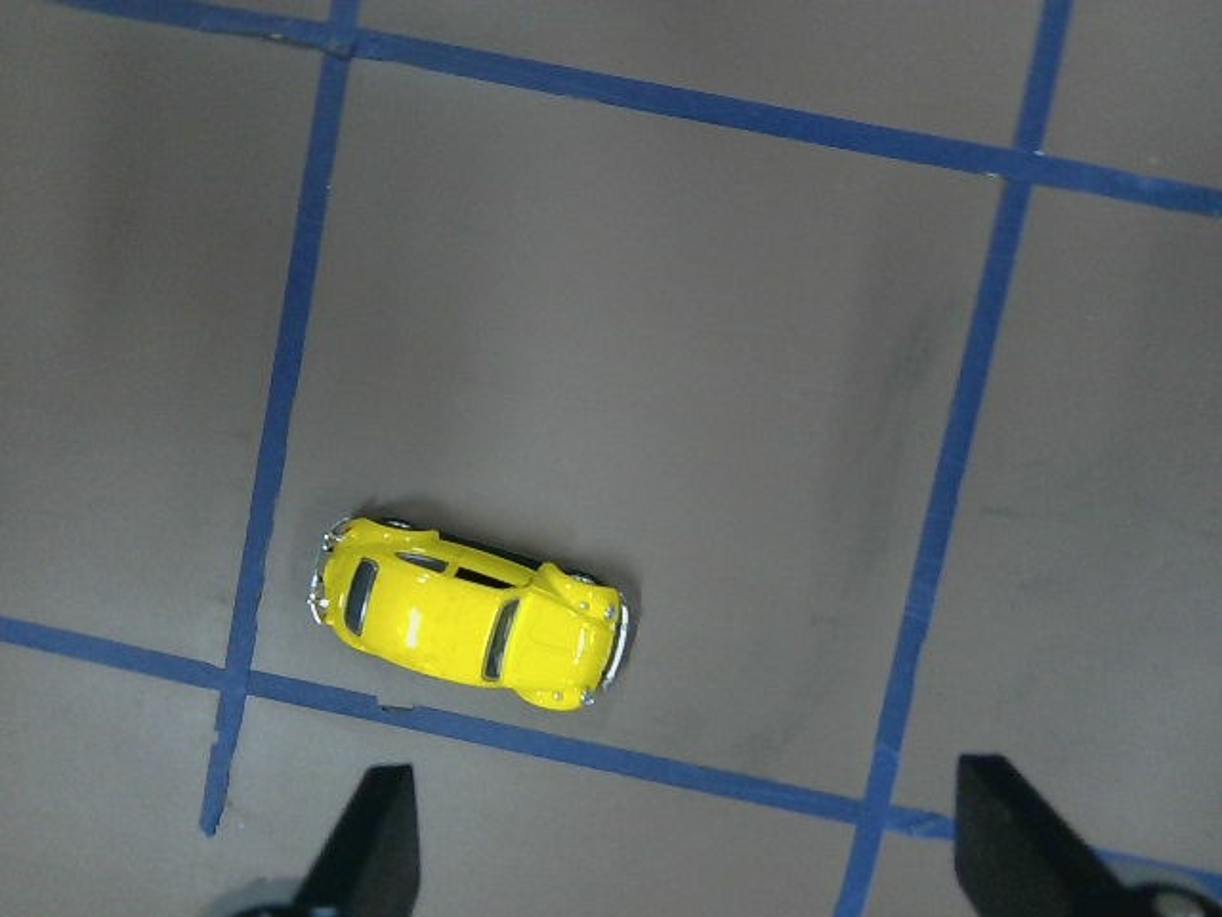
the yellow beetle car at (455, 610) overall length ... 115 millimeters
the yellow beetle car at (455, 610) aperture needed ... 48 millimeters
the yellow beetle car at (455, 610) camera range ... 296 millimeters
